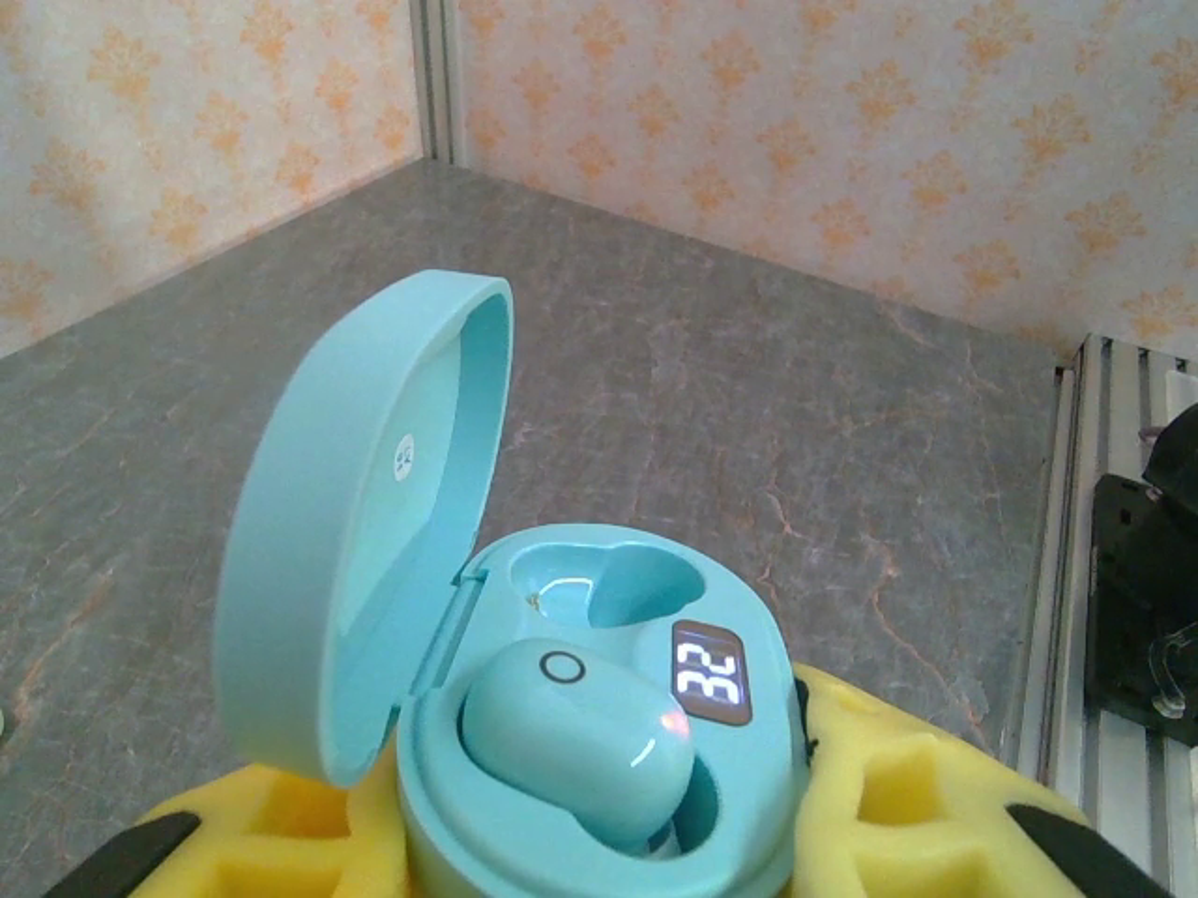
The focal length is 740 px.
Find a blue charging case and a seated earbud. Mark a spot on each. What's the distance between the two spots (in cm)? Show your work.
Blue charging case: at (319, 522), depth: about 5.9 cm
Seated earbud: at (564, 724), depth: about 6.8 cm
Gap across the image: about 2.8 cm
Depth gap = 6.8 - 5.9 = 0.9 cm
Straight-line distance = sqrt(gap across the image^2 + depth gap^2) = sqrt(2.8^2 + 0.9^2) = 2.9 cm
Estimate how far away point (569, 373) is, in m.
0.574
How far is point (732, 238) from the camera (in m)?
0.789
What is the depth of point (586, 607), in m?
0.110
